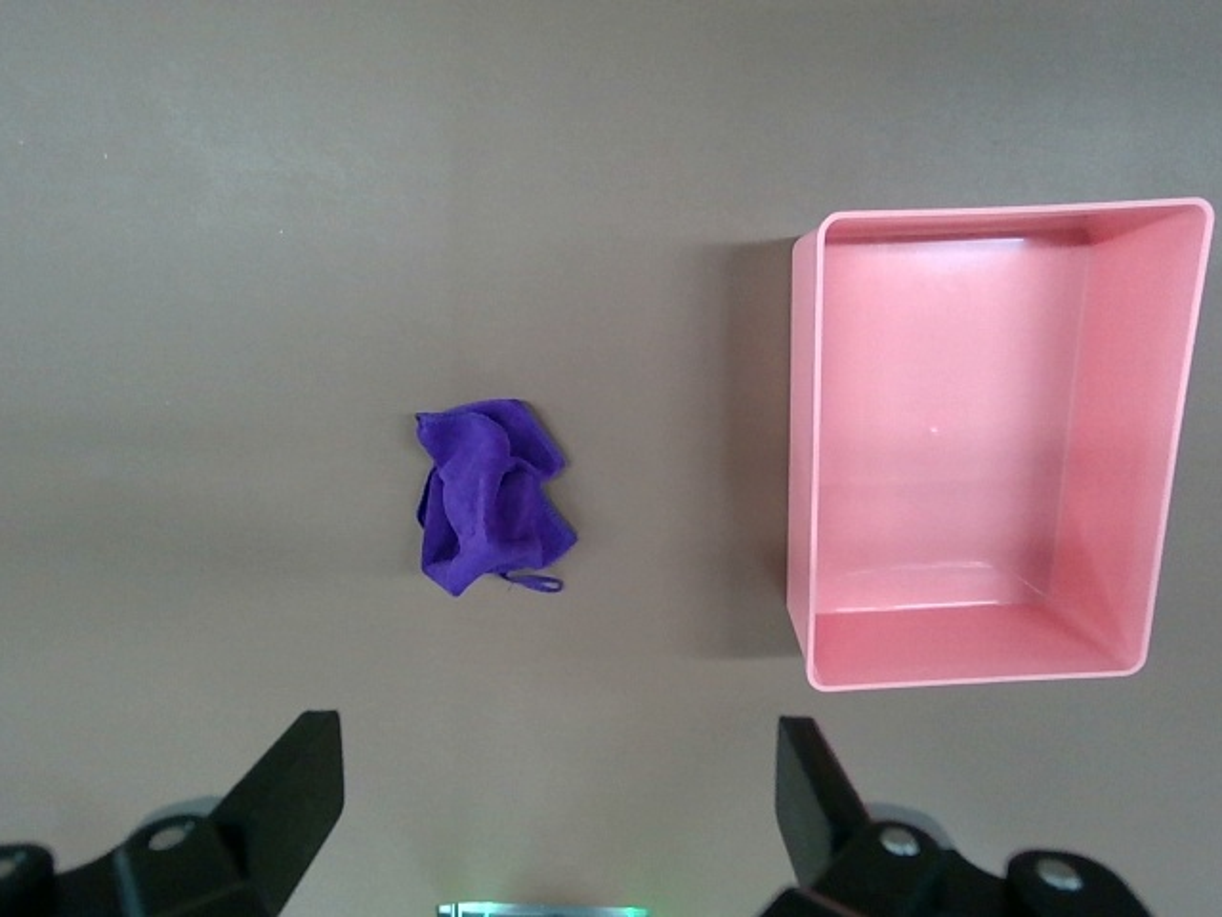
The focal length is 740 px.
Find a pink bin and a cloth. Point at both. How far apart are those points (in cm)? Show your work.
Pink bin: pixel (984, 446), depth: about 57.6 cm
Cloth: pixel (491, 493), depth: about 51.7 cm
Difference across the image: about 37.7 cm
Depth difference = 57.6 - 51.7 = 5.9 cm
Distance = sqrt(difference across the image^2 + depth difference^2) = sqrt(37.7^2 + 5.9^2) = 38.2 cm
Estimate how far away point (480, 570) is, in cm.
49.8
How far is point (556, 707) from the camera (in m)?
0.632
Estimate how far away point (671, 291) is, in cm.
54.7
